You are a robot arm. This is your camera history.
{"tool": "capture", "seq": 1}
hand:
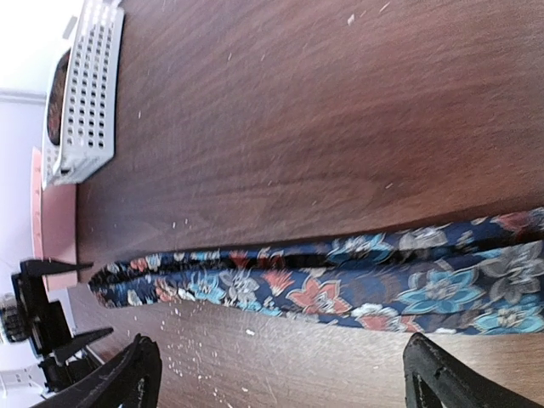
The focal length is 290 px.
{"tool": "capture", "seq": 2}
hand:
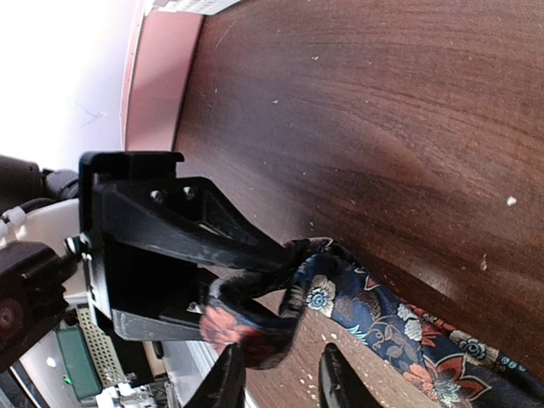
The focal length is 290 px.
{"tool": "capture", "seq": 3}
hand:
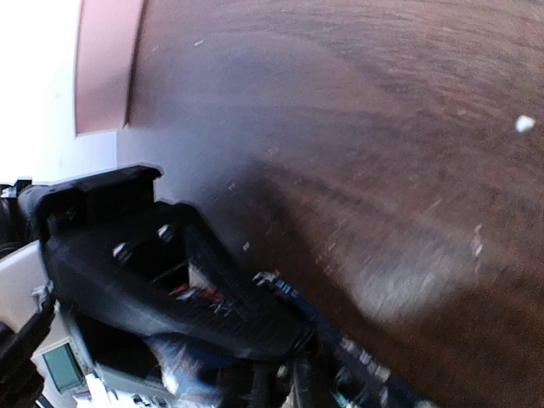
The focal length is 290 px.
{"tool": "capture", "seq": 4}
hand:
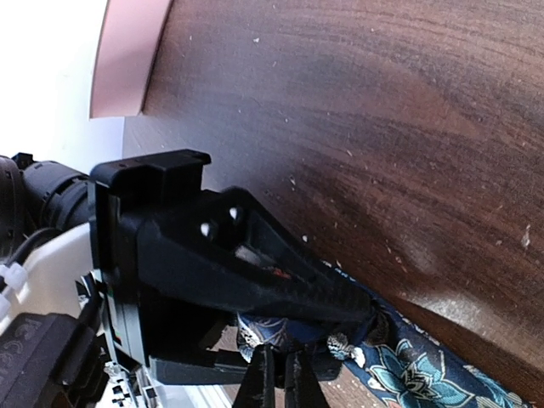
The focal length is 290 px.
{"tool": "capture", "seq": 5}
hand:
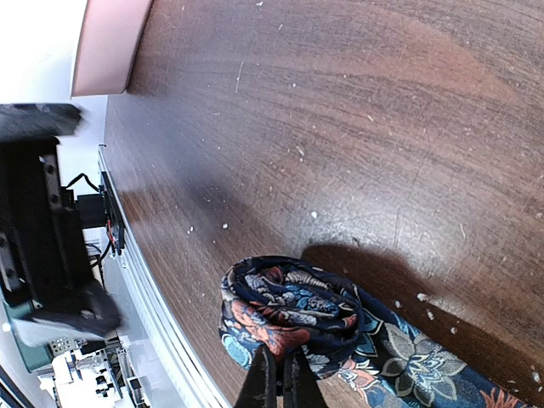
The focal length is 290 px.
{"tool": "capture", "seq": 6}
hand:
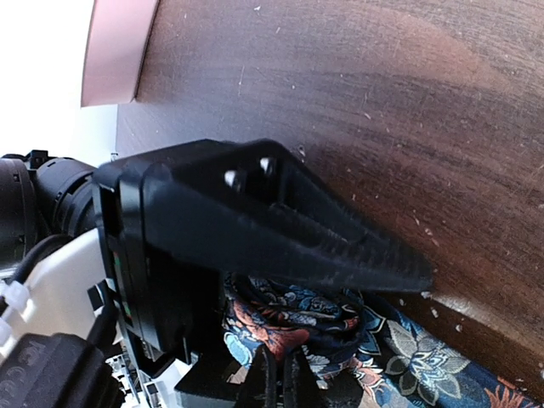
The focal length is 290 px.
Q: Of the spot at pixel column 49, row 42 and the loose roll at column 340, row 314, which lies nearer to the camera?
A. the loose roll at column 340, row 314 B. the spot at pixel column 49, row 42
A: A. the loose roll at column 340, row 314
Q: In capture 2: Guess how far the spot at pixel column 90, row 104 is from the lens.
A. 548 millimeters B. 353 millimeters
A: A. 548 millimeters
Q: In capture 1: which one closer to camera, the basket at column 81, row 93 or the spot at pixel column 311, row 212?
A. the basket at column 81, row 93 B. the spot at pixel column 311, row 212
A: B. the spot at pixel column 311, row 212
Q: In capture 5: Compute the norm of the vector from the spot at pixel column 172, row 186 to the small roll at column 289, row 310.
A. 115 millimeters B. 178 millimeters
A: B. 178 millimeters
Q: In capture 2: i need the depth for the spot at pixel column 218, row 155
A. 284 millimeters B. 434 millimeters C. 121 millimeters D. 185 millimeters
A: A. 284 millimeters
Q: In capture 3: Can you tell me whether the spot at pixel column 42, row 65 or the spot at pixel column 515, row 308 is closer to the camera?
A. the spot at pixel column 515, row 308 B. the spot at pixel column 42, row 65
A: A. the spot at pixel column 515, row 308
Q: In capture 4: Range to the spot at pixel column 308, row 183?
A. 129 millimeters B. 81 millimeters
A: A. 129 millimeters
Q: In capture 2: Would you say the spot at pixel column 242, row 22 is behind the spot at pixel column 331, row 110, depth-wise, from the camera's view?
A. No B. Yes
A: B. Yes
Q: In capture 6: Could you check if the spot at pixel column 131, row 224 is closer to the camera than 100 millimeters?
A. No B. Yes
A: B. Yes
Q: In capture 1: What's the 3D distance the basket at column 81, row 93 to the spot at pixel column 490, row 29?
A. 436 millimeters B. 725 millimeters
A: A. 436 millimeters
